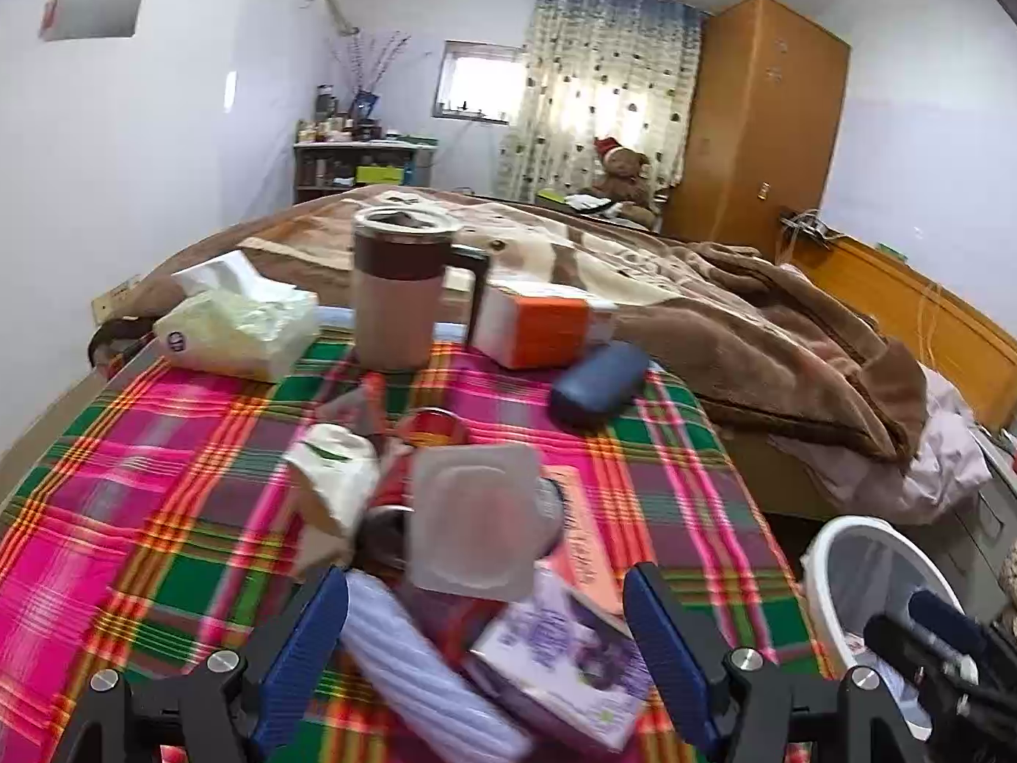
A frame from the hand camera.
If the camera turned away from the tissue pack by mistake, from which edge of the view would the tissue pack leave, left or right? Left
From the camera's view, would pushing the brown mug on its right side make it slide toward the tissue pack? Yes
